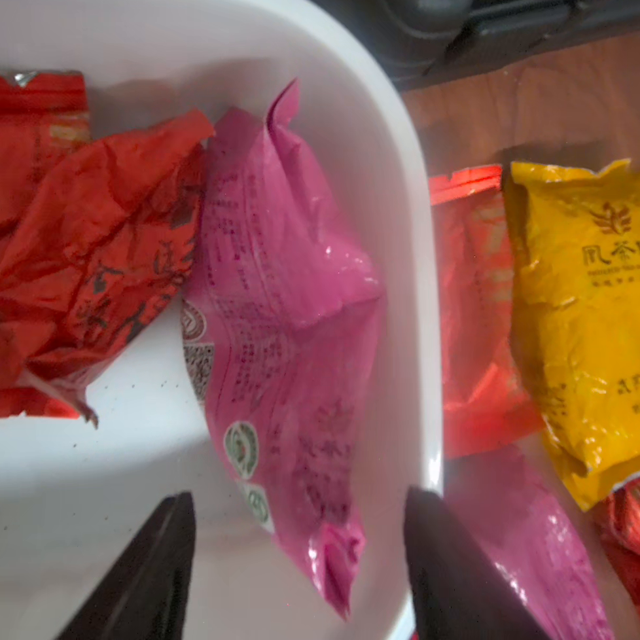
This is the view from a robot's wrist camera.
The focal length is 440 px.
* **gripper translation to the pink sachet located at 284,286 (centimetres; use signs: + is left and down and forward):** (0.5, -3.2, 3.4)
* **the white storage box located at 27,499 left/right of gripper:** left
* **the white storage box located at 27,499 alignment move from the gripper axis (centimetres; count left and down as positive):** (9.5, 4.9)
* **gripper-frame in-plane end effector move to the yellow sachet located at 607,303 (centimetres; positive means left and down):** (-10.4, -0.7)
